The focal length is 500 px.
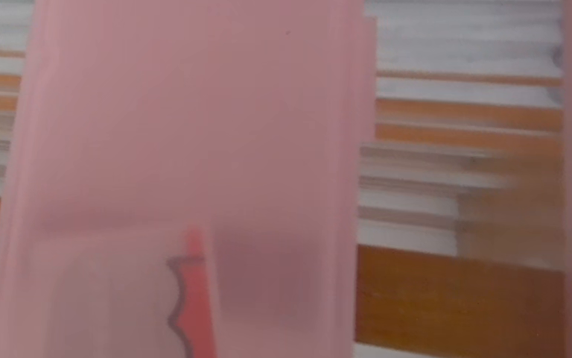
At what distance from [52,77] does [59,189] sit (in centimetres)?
2.4

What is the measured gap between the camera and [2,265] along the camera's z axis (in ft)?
0.300

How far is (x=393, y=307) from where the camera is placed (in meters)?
0.125

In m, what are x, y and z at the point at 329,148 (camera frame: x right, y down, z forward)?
(0.007, -0.006, 0.105)

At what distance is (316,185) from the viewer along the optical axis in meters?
0.103

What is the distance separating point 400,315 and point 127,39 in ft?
0.269

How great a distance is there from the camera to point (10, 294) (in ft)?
0.296

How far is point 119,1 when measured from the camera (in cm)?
10.6

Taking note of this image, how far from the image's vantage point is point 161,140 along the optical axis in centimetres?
10.1

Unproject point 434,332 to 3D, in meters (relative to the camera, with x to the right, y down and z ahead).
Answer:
(0.029, 0.030, 0.124)

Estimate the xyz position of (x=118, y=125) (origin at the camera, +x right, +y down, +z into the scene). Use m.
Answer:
(-0.035, -0.010, 0.100)

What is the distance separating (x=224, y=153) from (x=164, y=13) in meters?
0.032

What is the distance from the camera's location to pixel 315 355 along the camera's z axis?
0.098 meters

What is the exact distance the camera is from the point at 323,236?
0.334 ft

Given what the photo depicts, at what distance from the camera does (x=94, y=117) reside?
0.100 m
